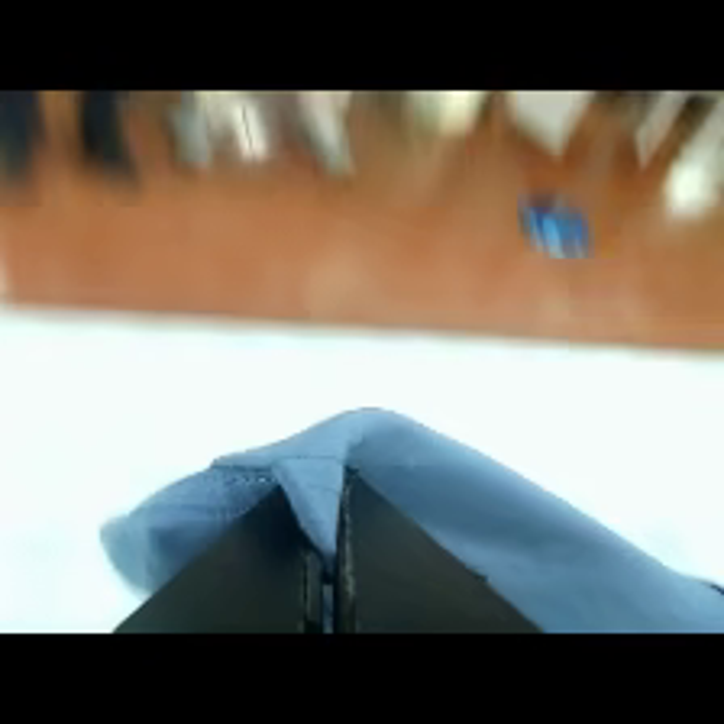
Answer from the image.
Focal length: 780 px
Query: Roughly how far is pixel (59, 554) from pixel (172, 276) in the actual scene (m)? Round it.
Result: 0.29 metres
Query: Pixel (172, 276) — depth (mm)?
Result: 728 millimetres
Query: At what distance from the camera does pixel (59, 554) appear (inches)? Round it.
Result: 21 inches
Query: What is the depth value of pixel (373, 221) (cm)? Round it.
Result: 85 centimetres
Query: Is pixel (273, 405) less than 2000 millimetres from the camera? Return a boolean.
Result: true
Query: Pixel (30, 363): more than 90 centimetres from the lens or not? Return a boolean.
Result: false
